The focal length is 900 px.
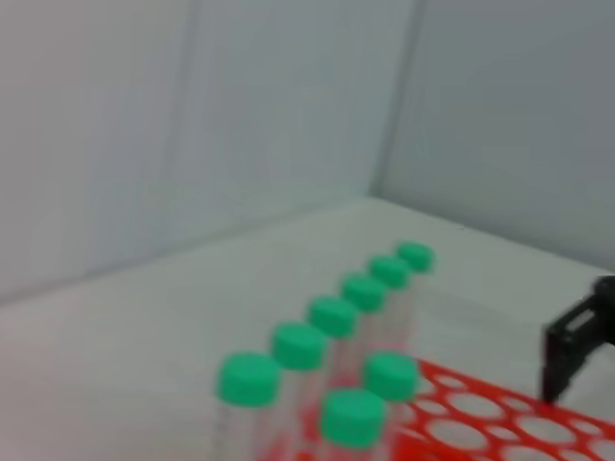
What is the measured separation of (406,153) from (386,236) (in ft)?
0.502

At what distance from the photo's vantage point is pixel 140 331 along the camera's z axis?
582mm

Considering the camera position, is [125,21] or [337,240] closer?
[125,21]

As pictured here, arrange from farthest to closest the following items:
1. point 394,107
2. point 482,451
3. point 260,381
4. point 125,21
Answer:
point 394,107 → point 125,21 → point 482,451 → point 260,381

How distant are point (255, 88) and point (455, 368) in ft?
0.944

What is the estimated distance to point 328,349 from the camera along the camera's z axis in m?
0.359

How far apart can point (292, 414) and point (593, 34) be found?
669mm

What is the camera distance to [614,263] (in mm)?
913

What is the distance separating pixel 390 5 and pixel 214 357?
0.480 meters

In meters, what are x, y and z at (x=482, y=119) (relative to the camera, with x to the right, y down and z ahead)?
(0.185, -0.118, 0.952)

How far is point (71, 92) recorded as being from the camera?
1.883ft

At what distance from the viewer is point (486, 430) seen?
1.417ft

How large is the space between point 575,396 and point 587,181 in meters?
0.356

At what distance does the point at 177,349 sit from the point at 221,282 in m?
0.124

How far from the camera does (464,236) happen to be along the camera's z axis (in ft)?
3.071

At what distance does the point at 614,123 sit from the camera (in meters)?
0.890

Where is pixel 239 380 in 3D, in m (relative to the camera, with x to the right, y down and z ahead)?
(-0.023, 0.051, 0.305)

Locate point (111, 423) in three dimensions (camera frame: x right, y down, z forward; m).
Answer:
(-0.101, 0.100, 0.476)

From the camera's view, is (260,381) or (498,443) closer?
(260,381)

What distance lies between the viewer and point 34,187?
573 mm

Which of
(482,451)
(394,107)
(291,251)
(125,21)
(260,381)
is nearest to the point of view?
(260,381)

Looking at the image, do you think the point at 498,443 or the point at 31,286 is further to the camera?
the point at 31,286

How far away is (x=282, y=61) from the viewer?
0.770 meters
